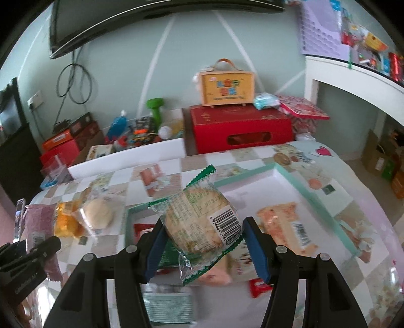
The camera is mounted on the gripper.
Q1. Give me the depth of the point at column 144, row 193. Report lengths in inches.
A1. 11.8 inches.

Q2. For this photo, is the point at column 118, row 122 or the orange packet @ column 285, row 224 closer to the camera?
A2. The orange packet @ column 285, row 224.

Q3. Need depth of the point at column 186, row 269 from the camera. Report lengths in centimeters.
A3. 9.9 centimeters.

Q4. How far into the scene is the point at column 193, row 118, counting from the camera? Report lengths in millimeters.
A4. 476 millimeters.

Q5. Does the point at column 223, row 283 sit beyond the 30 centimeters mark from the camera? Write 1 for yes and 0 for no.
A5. 0

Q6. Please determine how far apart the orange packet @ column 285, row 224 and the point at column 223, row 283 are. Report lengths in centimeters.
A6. 10.4 centimeters.

